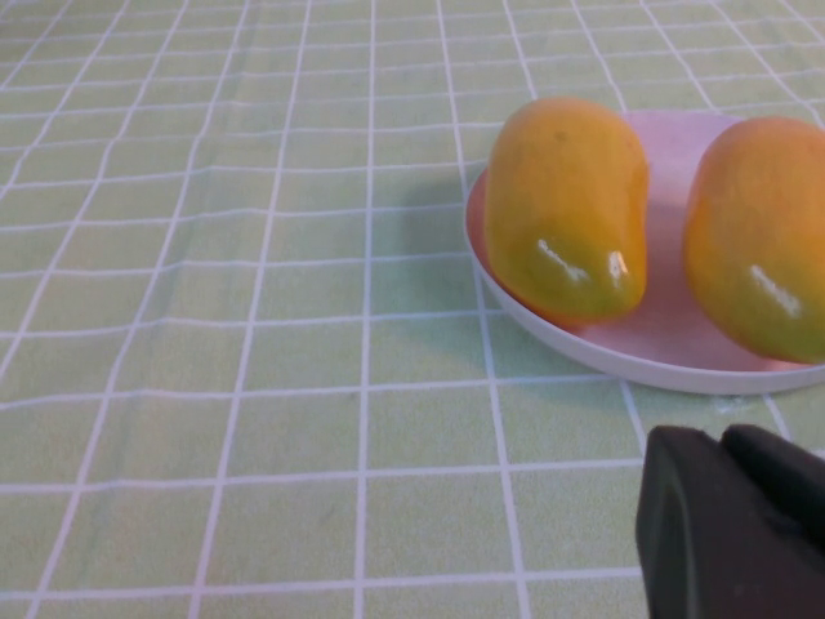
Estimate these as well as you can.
What distance is there between the pink plate at (665, 347) and the fruit at (569, 174), in inches? Round it. Tell me briefly.
That's roughly 3 inches.
What would you say the width of the fruit at (569, 174) is, in inches? Round it. Tell me briefly.
I'd estimate 2 inches.
please estimate depth for the pink plate
(Unit: inches) Round it. Tell me briefly.
I'd say 12 inches.
What's the camera depth reading for the fruit at (569, 174), in inches? Round it. Tell me briefly.
About 11 inches.
